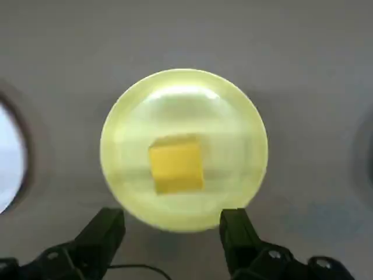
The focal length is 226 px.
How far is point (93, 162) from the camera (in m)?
0.27
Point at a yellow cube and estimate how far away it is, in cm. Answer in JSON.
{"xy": [176, 164], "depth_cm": 22.1}
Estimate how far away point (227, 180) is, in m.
0.27
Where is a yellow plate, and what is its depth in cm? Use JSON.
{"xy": [233, 134], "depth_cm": 25.7}
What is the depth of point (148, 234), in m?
0.29
